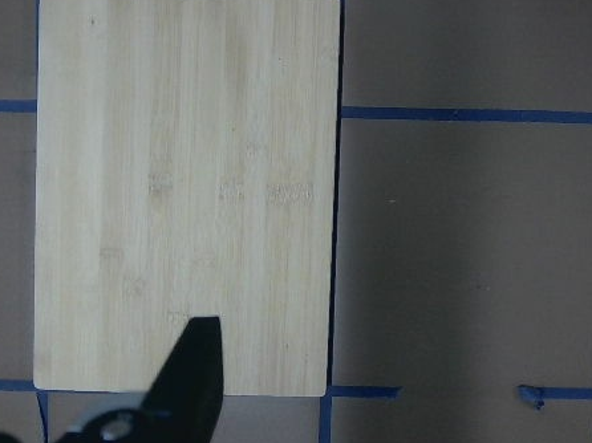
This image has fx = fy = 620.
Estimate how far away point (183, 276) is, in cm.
50.7
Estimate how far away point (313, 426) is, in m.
0.53
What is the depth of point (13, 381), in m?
0.52
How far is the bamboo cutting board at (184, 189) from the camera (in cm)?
50.8
